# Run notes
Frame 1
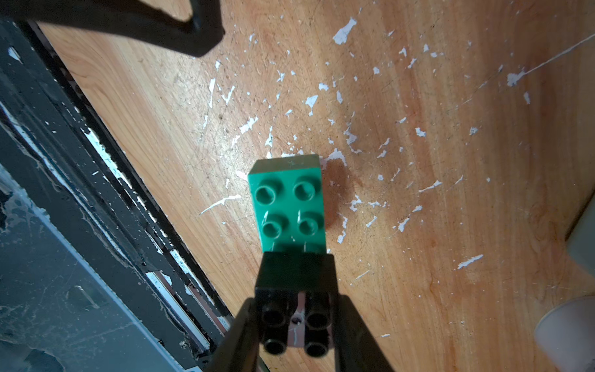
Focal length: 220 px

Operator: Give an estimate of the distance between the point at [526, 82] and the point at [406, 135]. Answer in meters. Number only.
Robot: 0.097
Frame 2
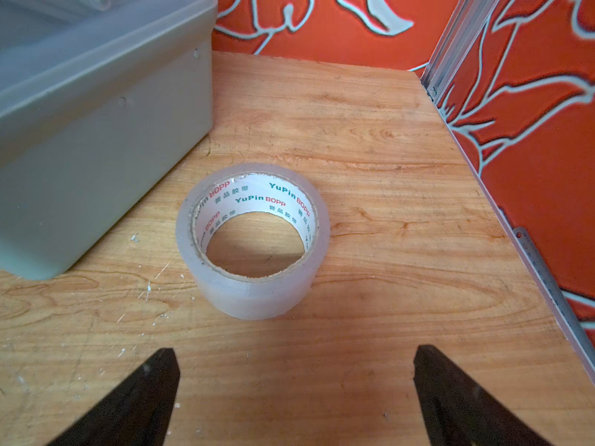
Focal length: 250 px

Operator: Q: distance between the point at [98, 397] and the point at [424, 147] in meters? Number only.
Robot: 0.362
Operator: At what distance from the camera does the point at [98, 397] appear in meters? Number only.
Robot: 0.139
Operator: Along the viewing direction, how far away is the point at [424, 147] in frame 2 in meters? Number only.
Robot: 0.308
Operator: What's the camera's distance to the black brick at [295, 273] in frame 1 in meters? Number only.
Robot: 0.089
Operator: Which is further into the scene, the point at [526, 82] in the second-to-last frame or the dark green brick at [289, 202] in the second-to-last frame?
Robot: point at [526, 82] in the second-to-last frame
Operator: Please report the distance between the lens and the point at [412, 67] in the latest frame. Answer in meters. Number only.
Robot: 0.425
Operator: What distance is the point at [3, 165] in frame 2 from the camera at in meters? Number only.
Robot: 0.105
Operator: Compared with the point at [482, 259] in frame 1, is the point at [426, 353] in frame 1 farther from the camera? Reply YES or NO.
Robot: YES
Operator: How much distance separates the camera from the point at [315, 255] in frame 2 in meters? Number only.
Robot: 0.156
